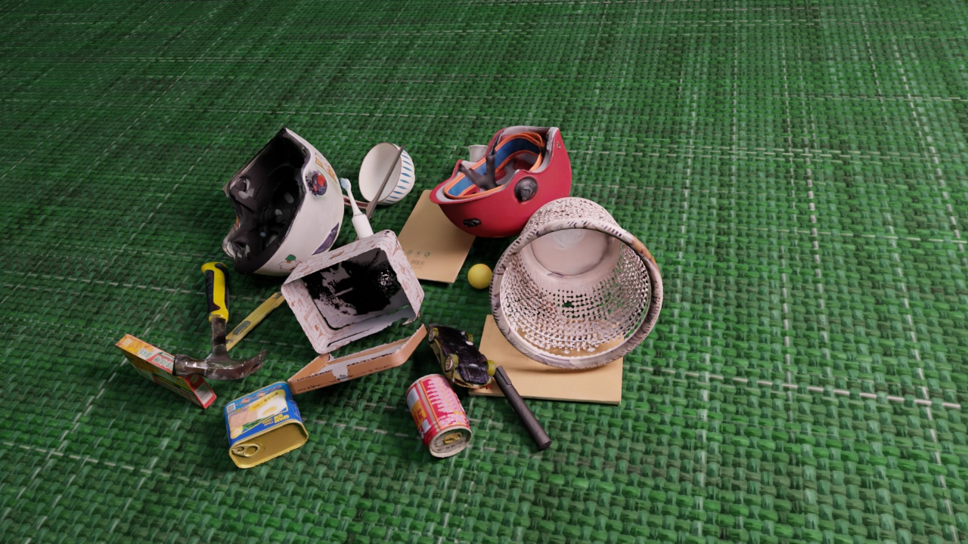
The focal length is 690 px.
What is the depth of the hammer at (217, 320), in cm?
110.0
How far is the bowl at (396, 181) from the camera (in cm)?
130.2
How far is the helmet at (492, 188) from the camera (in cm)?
113.2
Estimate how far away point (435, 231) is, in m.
1.20
